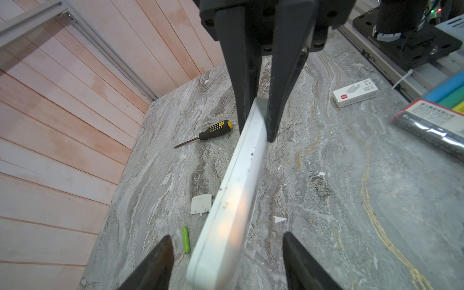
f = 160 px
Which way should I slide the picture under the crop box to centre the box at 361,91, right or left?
Left.

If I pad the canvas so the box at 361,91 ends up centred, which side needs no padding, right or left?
Left.

